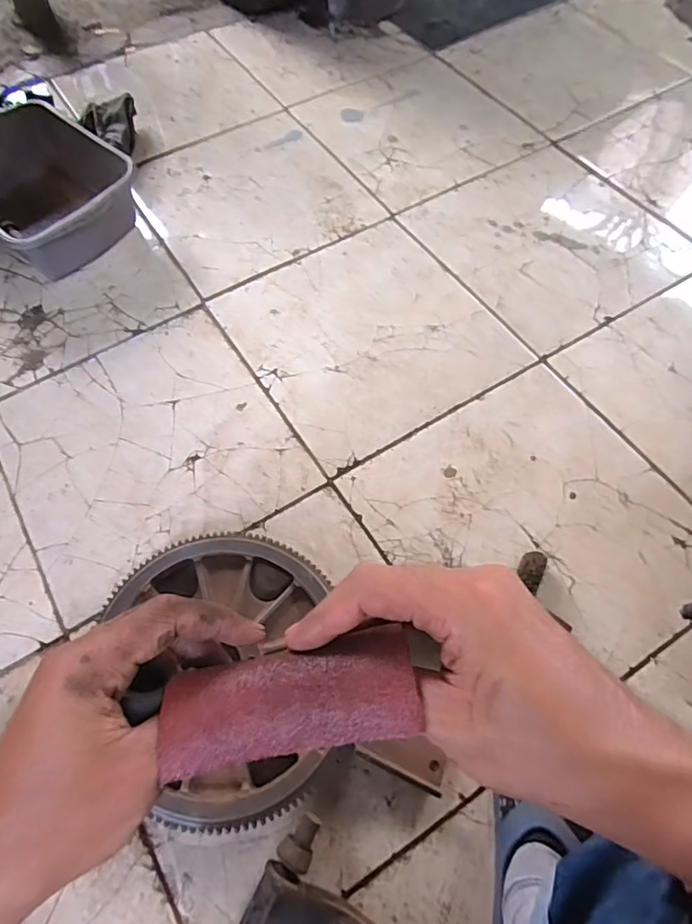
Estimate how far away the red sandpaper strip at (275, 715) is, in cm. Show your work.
Endpoints: (157, 728), (417, 676)
Actual span ≈ 10.3 cm
Apparent span = √((417 - 157)² + (728 - 676)²) = 265 px
Focal length ≈ 550 px
Depth = focal length · actual span / apparent span = 550 · 10.3 / 265 = 21.4 cm
